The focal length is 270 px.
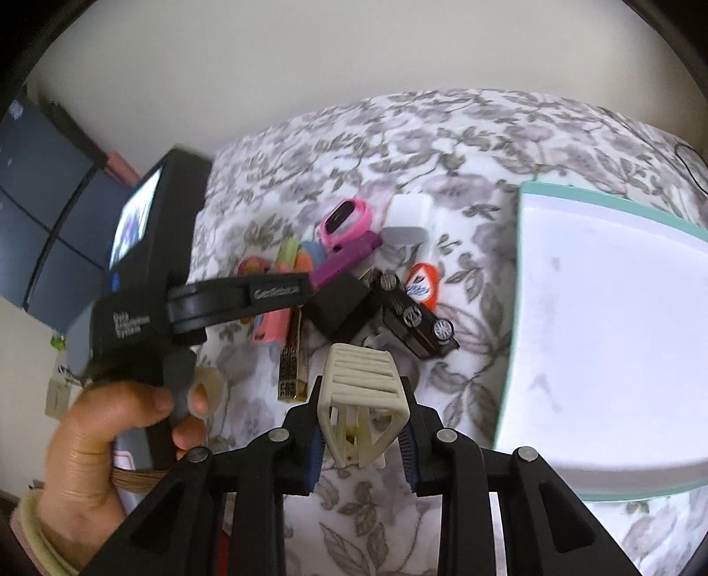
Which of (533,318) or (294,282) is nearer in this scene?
(294,282)

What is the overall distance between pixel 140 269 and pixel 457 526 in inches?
5.07

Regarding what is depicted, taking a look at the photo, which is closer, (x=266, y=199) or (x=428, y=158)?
(x=428, y=158)

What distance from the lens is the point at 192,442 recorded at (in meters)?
0.109

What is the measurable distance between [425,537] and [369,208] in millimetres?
289

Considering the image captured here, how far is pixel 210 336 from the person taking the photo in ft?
0.966

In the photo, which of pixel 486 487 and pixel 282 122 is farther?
pixel 282 122

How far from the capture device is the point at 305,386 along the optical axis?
8.51 inches

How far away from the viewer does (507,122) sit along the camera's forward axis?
258 mm

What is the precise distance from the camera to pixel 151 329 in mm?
78

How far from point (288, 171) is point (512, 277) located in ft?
1.202

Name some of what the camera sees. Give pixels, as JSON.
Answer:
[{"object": "black toy car", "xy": [416, 317]}]

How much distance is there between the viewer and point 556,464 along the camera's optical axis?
122mm

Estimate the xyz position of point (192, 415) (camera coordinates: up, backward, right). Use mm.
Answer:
(-54, -116, -87)

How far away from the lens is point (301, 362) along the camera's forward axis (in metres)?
0.220

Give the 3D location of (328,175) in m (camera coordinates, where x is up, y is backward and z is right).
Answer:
(0.185, -0.334, -0.041)

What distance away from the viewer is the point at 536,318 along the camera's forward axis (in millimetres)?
167

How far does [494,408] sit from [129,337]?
0.200 metres
